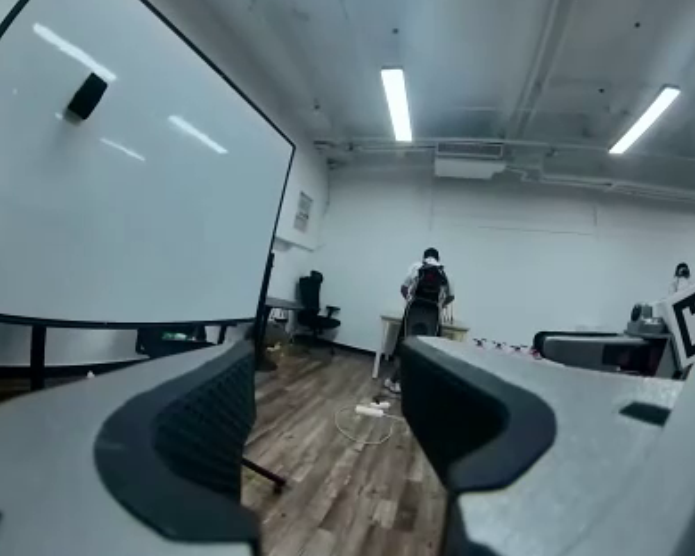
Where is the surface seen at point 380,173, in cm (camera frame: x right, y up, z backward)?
(59.7, 179.8, -444.7)

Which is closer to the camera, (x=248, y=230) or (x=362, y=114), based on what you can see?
(x=248, y=230)

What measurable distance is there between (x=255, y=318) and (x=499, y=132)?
159.66 inches

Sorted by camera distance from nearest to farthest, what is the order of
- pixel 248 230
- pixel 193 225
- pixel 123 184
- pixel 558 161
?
1. pixel 123 184
2. pixel 193 225
3. pixel 248 230
4. pixel 558 161

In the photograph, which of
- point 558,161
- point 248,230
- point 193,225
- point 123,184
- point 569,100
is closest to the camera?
point 123,184

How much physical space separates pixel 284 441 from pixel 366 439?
0.599 meters

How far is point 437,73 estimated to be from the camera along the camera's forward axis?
7.872 ft

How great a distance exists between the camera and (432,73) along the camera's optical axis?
2.417 m

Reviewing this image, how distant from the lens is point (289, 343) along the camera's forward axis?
4044 millimetres

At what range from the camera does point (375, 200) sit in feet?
14.609

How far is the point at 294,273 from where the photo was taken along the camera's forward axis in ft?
13.730

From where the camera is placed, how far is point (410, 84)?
263.1cm

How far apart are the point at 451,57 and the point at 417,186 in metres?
2.250

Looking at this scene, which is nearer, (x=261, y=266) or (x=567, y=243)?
(x=261, y=266)

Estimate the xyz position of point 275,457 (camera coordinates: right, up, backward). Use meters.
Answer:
(-0.418, -1.120, -1.560)

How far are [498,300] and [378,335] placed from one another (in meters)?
1.882

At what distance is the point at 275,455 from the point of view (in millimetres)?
1579

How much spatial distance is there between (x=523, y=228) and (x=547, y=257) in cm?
58.6

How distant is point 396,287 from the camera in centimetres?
428.4

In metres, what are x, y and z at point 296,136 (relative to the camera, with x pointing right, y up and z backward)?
(-0.706, 1.958, -3.358)

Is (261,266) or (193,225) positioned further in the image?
(261,266)

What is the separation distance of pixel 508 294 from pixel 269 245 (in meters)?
3.810

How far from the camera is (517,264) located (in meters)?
3.821
